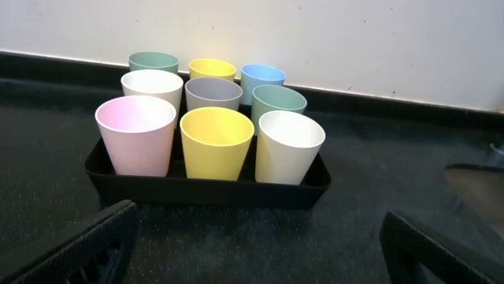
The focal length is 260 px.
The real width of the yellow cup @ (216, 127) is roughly 6.5 cm.
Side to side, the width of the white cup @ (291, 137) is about 6.3 cm.
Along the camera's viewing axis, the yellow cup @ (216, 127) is 29.1 cm out.
